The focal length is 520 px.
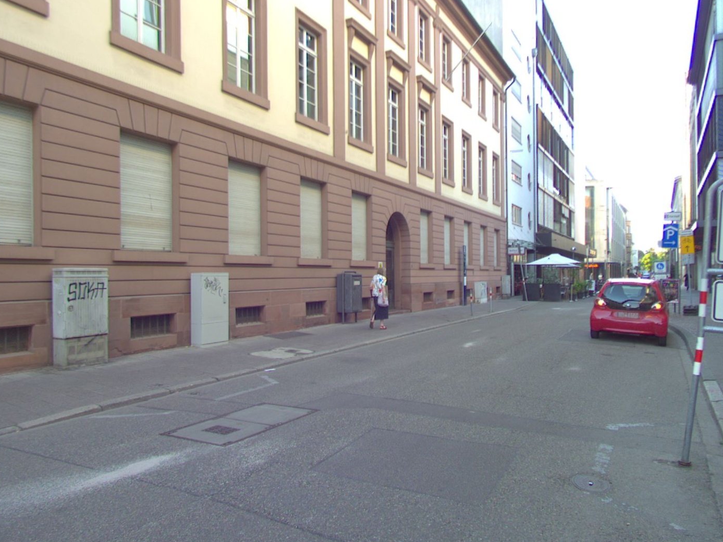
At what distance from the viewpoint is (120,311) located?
29.9ft

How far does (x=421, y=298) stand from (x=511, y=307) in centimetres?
642

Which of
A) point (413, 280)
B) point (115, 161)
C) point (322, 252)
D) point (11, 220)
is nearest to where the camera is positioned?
point (11, 220)

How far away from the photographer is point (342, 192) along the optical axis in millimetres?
15751

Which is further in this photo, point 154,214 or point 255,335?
point 255,335

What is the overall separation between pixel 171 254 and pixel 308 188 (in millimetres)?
5411

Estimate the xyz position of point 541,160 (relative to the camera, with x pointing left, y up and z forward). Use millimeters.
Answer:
(-14582, 8672, 42325)

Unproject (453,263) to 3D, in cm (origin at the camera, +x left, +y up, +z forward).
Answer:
(-430, 33, 2448)

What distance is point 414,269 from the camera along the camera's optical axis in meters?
20.4

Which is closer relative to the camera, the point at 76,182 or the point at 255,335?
the point at 76,182

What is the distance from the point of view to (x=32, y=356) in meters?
7.80

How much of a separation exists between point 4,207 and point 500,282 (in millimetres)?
27279

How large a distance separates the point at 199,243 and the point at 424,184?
12.6 meters

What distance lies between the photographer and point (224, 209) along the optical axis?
37.5 ft

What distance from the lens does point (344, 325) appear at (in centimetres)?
1493

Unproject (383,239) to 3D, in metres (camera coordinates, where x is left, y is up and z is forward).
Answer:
(-0.76, 1.07, 18.10)

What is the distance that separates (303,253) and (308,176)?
2.04 metres

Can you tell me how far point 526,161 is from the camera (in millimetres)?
38260

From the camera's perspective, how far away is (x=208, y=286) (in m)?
10.4

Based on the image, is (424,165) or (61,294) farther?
(424,165)

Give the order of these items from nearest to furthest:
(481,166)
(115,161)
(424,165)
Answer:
(115,161) → (424,165) → (481,166)

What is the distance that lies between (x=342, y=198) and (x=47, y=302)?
921 centimetres

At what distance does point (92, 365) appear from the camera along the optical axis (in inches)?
326
